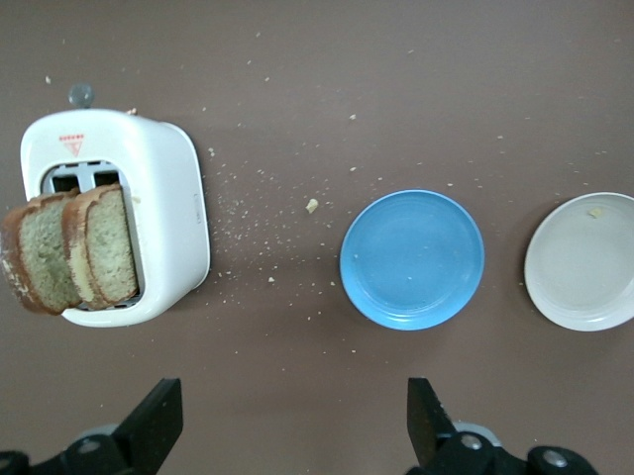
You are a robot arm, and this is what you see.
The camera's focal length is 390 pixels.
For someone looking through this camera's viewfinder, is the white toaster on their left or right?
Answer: left
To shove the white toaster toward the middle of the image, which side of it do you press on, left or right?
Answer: left
